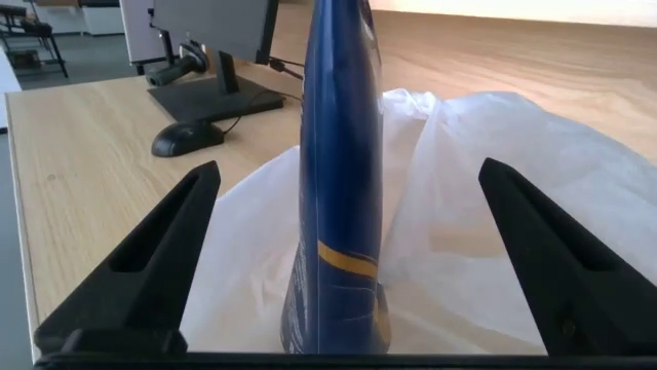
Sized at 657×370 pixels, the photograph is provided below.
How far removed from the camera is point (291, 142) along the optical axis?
0.465 m

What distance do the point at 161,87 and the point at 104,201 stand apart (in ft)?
1.357

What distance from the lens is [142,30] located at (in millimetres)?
958

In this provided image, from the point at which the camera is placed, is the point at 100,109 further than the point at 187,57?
No

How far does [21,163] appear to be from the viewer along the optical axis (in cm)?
38.9

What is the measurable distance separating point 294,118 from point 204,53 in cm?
36.7

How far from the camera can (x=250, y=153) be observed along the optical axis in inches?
16.61

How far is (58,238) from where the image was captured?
27.0cm

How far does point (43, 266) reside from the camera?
9.63 inches

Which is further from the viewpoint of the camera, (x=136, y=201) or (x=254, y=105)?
(x=254, y=105)

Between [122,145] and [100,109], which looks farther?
[100,109]

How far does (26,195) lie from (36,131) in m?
0.221

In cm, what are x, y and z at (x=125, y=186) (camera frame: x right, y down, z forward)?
(-20.4, 0.1, 33.7)

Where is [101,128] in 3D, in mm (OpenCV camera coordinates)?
(-325, -81, 478)

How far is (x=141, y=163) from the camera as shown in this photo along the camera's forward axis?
384 millimetres

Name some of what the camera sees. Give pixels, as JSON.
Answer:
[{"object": "pouch", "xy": [342, 154]}, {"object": "bag", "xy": [457, 195]}]

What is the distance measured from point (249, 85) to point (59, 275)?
47.9 centimetres

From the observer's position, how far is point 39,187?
339 mm
